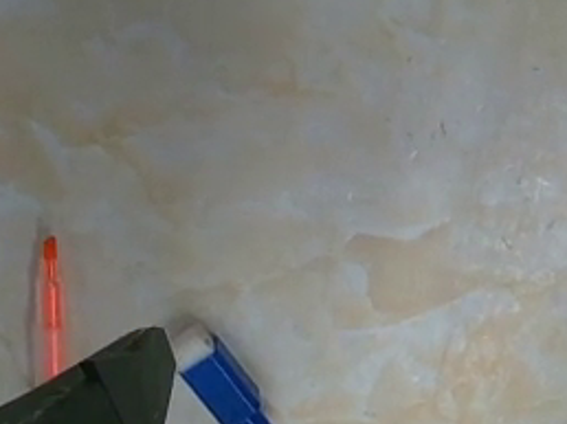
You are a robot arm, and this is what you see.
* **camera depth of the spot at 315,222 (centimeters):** 24.9
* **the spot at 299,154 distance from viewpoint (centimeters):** 24.3
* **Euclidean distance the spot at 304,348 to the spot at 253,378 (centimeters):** 1.8
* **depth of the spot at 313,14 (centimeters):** 23.3
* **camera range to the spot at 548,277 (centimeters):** 25.9
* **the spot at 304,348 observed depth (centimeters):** 25.9
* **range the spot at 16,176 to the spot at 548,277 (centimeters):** 15.5
